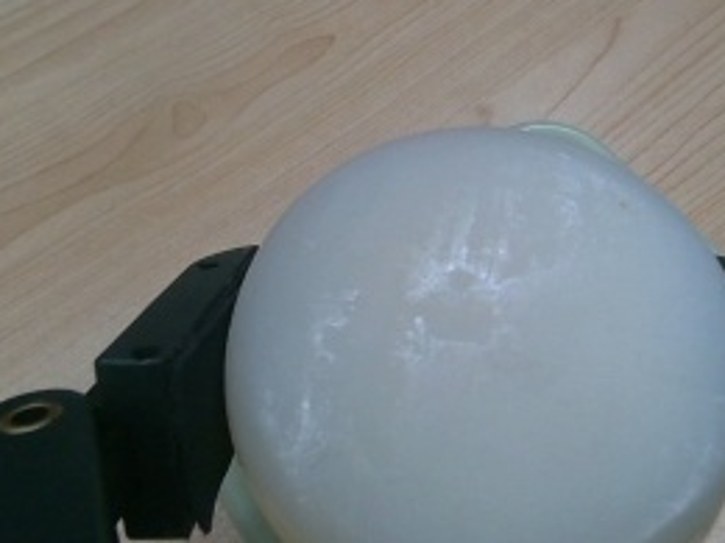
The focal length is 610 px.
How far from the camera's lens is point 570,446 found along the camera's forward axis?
64 millimetres

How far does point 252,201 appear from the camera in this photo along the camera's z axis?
0.19 m

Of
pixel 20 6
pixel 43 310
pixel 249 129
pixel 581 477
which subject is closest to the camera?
pixel 581 477

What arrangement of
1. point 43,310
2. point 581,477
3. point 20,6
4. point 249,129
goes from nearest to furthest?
point 581,477, point 43,310, point 249,129, point 20,6

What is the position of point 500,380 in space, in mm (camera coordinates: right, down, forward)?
(15, 12, 66)

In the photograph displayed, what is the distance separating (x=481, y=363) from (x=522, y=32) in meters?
0.18

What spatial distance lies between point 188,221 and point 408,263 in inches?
5.04

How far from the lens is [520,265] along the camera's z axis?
70mm

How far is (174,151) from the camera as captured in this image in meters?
0.20

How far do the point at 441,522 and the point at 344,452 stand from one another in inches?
0.50

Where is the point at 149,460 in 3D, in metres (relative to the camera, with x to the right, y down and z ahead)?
(-0.024, 0.021, 0.071)

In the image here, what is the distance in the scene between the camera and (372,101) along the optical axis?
0.20 meters

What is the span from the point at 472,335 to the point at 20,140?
18.6 centimetres

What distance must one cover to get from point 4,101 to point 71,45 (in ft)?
0.10

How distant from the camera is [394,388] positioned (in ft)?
0.22

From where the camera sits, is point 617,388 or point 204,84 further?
point 204,84

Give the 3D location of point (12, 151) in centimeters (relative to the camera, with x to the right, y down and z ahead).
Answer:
(-11.1, -3.8, 19.9)

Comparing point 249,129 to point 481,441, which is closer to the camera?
point 481,441

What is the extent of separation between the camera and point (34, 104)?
206 millimetres

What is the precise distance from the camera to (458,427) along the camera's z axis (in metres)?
0.07

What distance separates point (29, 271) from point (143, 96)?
6.7 centimetres

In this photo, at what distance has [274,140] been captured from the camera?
0.20 meters

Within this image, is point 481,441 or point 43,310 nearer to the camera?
point 481,441
